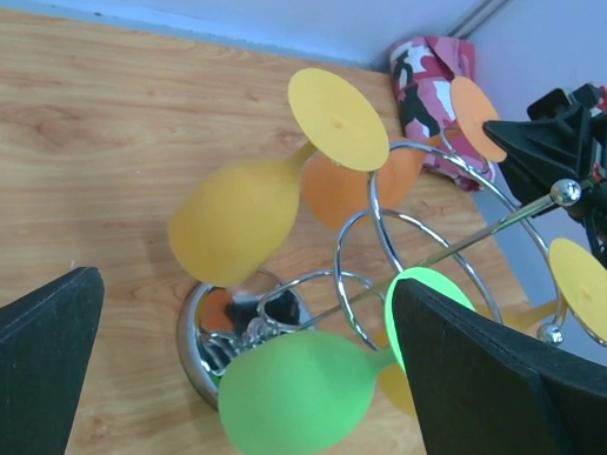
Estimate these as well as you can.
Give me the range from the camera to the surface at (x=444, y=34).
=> 944 mm.
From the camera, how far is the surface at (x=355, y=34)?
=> 837 mm.
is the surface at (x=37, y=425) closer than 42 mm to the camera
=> No.
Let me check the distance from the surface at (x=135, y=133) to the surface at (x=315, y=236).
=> 236 mm.
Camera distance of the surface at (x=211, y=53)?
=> 651 mm.
